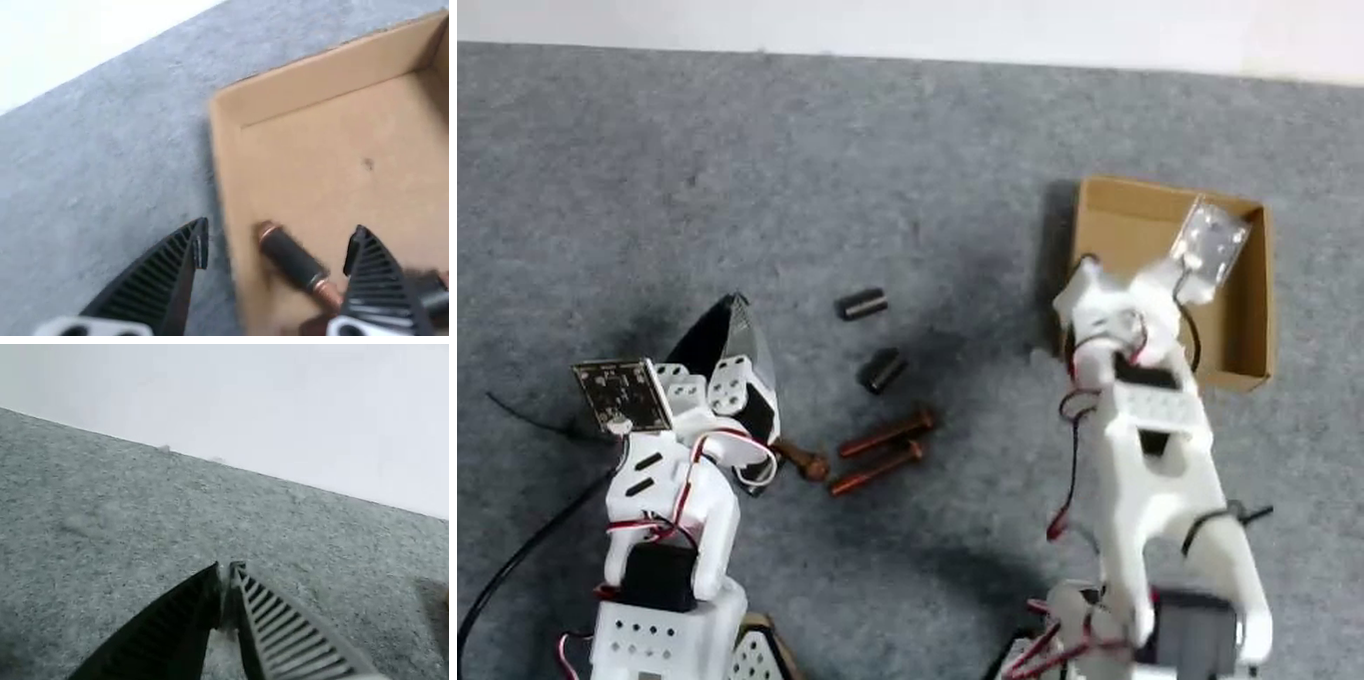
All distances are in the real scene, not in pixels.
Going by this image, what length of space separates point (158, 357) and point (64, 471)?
0.486 ft

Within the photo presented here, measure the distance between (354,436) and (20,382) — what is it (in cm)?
36.2

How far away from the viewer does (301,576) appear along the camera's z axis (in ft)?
1.100

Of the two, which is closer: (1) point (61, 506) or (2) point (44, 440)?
(1) point (61, 506)

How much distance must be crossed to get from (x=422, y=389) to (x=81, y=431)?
37.0 centimetres

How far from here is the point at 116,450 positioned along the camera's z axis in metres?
0.426

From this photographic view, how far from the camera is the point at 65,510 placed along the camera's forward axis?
0.325m

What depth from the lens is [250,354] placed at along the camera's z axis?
15.84 inches

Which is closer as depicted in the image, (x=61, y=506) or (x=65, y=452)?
(x=61, y=506)

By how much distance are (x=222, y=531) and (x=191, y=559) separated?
54 mm

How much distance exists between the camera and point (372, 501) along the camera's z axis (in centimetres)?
49.7

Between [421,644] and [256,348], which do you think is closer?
[421,644]

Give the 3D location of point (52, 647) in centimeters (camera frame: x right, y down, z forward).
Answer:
(-9.6, 7.6, 22.5)

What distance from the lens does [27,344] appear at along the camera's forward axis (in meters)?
0.399

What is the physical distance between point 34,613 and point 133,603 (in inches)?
2.30

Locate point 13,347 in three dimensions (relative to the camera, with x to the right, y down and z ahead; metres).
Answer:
(-0.207, -0.162, 0.400)

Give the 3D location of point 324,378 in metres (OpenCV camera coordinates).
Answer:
(0.105, -0.140, 0.416)

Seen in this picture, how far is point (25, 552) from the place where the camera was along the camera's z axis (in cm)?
27.8

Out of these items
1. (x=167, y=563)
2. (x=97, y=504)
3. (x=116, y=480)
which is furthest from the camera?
(x=116, y=480)

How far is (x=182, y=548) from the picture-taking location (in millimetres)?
324

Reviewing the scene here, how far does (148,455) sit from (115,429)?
0.049 m

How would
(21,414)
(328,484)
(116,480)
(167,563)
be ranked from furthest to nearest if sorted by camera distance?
(328,484)
(21,414)
(116,480)
(167,563)

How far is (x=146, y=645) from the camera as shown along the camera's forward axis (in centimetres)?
9.3
